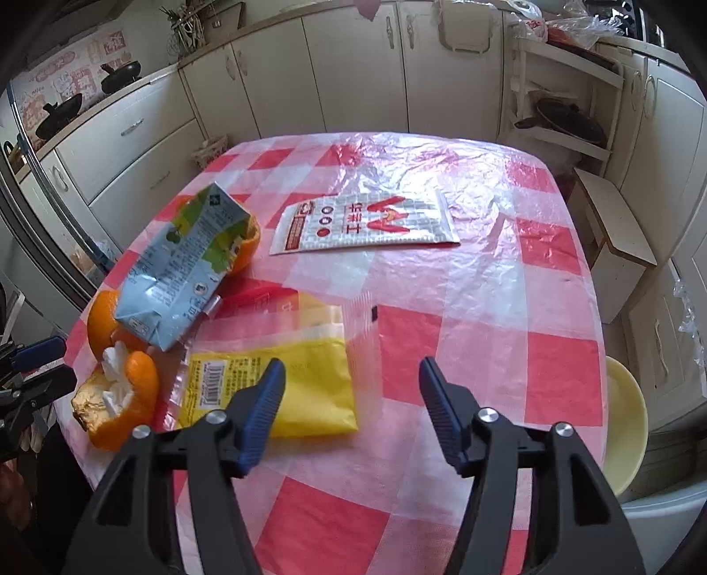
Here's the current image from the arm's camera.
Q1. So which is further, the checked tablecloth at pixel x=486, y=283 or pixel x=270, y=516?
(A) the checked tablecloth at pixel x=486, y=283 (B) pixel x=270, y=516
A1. A

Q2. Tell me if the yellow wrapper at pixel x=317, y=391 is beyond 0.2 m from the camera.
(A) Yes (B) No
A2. B

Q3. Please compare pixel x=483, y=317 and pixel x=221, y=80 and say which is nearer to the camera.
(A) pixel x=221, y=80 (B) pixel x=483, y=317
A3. B

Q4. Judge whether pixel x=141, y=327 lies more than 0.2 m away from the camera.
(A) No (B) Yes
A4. A

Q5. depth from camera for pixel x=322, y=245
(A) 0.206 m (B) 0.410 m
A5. A

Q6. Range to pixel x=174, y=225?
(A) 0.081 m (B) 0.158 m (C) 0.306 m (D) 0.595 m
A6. B

